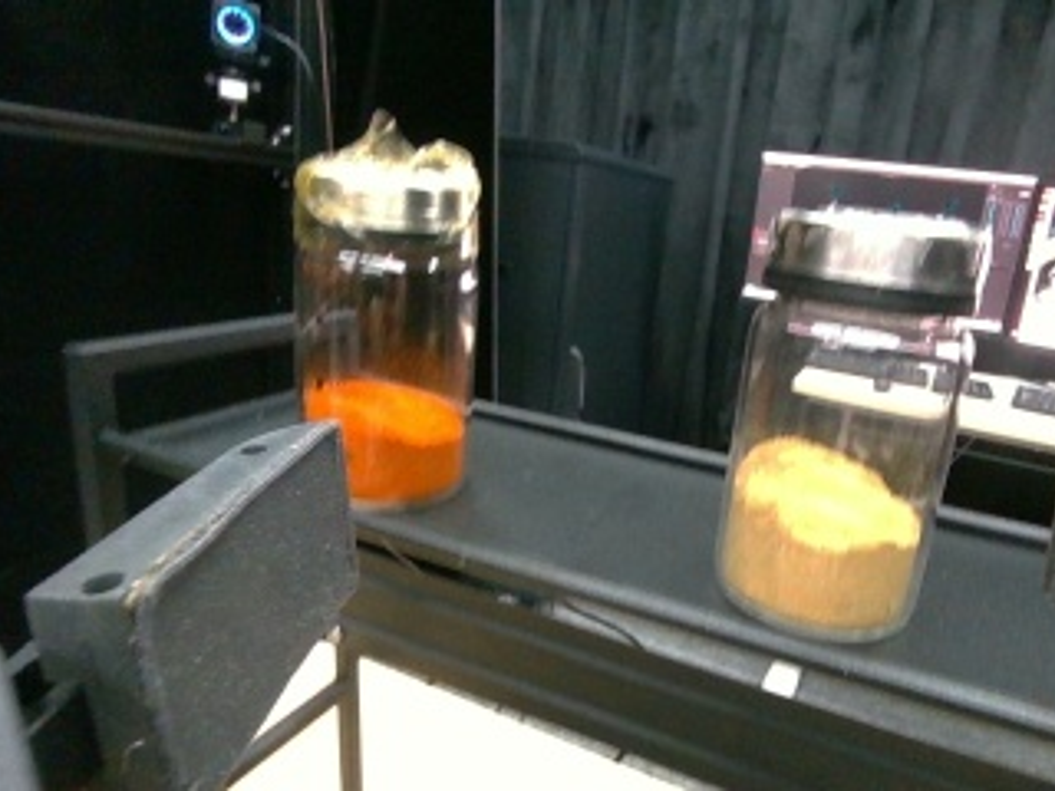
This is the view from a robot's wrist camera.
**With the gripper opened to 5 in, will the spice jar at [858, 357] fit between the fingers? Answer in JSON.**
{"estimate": true}

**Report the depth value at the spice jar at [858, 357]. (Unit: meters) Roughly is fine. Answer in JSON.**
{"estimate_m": 0.17}

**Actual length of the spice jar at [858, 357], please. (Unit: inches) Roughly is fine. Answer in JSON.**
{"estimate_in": 4}

